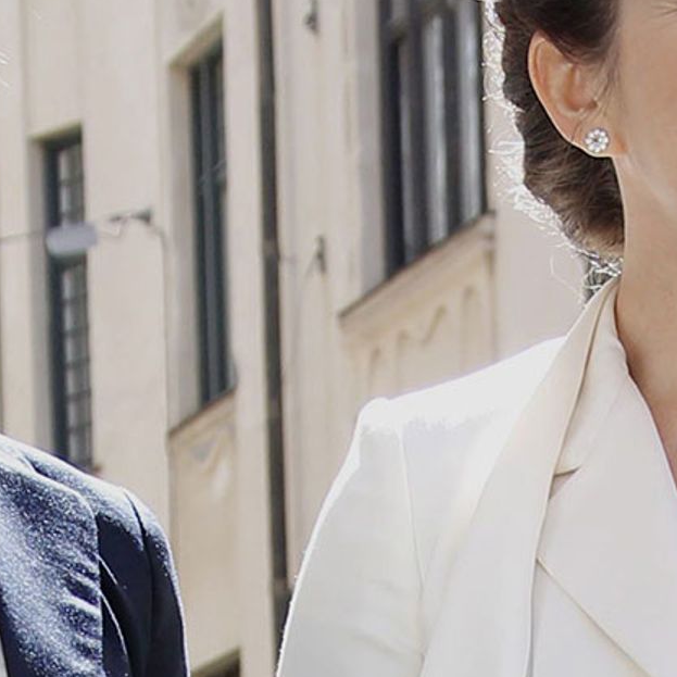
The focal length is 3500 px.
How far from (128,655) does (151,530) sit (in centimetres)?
22

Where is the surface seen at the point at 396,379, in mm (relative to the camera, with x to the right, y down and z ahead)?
(232, 167, 14137)

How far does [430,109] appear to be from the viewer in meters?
14.3

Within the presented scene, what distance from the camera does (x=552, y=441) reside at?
427cm

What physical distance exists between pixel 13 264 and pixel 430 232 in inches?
248

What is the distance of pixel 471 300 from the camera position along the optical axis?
13.2 meters

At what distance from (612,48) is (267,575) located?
11.7 metres

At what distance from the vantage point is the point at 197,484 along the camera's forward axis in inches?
668

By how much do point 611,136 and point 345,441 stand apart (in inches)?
426

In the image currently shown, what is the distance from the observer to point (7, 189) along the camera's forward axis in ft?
66.1

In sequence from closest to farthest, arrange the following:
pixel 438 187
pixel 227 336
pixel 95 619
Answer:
pixel 95 619
pixel 438 187
pixel 227 336

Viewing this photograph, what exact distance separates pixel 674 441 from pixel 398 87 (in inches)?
417

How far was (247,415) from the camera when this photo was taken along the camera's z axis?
52.9ft

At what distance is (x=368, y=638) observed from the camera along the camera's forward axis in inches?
165

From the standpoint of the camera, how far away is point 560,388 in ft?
14.1

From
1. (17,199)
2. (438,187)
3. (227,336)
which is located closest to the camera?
(438,187)

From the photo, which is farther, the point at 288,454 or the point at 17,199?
the point at 17,199

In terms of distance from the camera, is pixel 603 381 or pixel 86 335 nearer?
pixel 603 381

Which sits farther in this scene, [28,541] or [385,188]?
[385,188]

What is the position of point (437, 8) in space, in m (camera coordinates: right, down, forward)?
(0.40, -1.33, 14.08)

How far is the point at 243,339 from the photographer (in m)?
16.2

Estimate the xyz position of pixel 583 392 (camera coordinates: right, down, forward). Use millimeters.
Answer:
(300, 67, 4301)

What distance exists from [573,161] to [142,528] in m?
0.80
